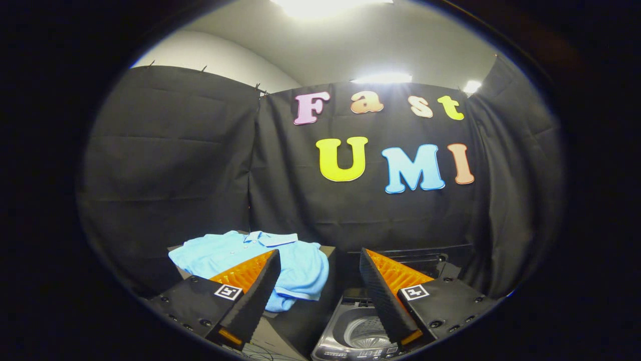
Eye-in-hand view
3D distance between the spot at pixel (211,258) and the spot at pixel (354,181): 33in
which farther the spot at pixel (276,238) or the spot at pixel (249,201): the spot at pixel (249,201)
far object the spot at pixel (211,258) vs the spot at pixel (361,244): the spot at pixel (361,244)
the spot at pixel (258,215) depth: 41in
sensor-to-spot at pixel (354,181) distance: 38in
the spot at pixel (380,91) depth value: 38in
distance between the spot at pixel (380,91) and the spot at pixel (249,201): 52in
